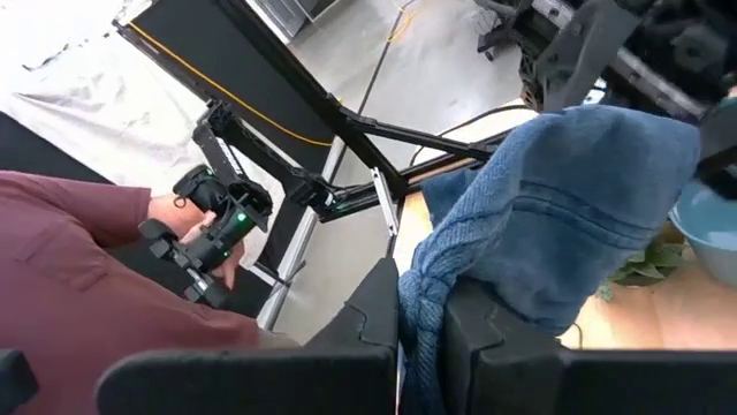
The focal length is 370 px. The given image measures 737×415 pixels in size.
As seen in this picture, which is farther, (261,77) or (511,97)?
(261,77)

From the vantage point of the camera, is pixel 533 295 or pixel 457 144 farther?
pixel 457 144

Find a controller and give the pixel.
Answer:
(207, 235)

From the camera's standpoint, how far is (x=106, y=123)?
6.846 ft

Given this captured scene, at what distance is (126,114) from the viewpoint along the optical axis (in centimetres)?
218.3

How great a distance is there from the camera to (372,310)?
0.231 feet

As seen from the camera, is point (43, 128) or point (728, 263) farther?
point (43, 128)

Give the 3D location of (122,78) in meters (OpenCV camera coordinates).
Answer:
(-1.524, -0.791, 2.223)

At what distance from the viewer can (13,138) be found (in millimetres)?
1781

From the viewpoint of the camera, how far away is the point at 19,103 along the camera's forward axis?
5.987 feet

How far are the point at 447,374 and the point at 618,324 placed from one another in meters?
0.478

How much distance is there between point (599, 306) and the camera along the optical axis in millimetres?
467

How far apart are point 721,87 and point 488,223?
0.661 feet

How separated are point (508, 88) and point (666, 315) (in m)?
2.184

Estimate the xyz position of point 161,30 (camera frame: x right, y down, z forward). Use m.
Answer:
(-1.461, -1.238, 2.531)

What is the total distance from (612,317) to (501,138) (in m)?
0.429

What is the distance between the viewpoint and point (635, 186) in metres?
0.103

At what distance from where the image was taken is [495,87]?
243.3 cm
